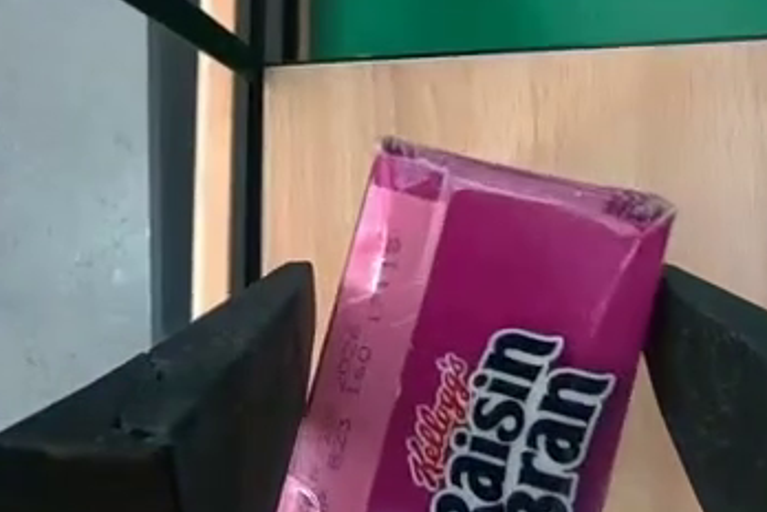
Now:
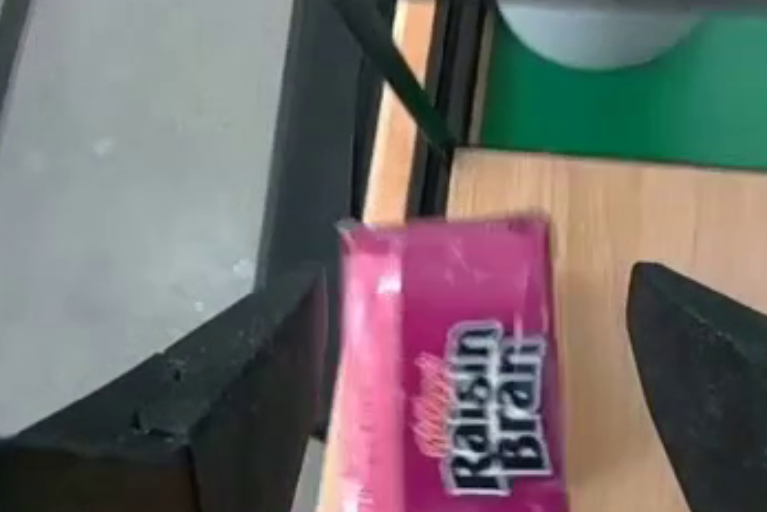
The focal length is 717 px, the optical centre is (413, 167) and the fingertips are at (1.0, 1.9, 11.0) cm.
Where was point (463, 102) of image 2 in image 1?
[283, 19]
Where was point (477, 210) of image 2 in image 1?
[297, 135]
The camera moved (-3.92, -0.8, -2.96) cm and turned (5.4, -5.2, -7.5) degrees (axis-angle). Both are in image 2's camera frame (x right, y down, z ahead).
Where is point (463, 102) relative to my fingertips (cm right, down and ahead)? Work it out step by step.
In image 1: (283, 19)
Lens distortion: small
Corrected for the turn = (283, 19) rotated by (-5.4, 5.2, 7.5) degrees = (366, 78)
Shift in x = 366 - 463 = -97 px
Pixels from centre = 366 - 413 = -47 px
Depth = (focal length * move right - pixels from centre * move ahead) / shift = (717 * (-3.92) - (-47) * (-2.96)) / (-97) = (-2810.64 - 139.12) / (-97) = -2949.76 / (-97) = 30.4 cm
Right of the camera = (x - centre x) * depth / focal length = (463 - 413) * 30.4 / 717 = 2.1 cm
Down from the camera = (y - centre y) * depth / focal length = (102 - 167) * 30.4 / 717 = -2.8 cm
Offset = (right, down, depth) - fingertips = (2.1, -2.8, 30.4) - (1.0, 1.9, 11.0) = (1.1, -4.7, 19.4) cm
Between the fingers? no
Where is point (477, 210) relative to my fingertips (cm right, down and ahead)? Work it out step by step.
In image 1: (297, 135)
Lens distortion: small
Corrected for the turn = (297, 135) rotated by (-5.4, 5.2, 7.5) degrees = (364, 192)
Shift in x = 364 - 477 = -113 px
Pixels from centre = 364 - 413 = -49 px
Depth = (focal length * move right - pixels from centre * move ahead) / shift = (717 * (-3.92) - (-49) * (-2.96)) / (-113) = (-2810.64 - 145.04) / (-113) = -2955.68 / (-113) = 26.2 cm
Right of the camera = (x - centre x) * depth / focal length = (477 - 413) * 26.2 / 717 = 2.3 cm
Down from the camera = (y - centre y) * depth / focal length = (210 - 167) * 26.2 / 717 = 1.6 cm
Offset = (right, down, depth) - fingertips = (2.3, 1.6, 26.2) - (1.0, 1.9, 11.0) = (1.3, -0.3, 15.2) cm
Between the fingers? no
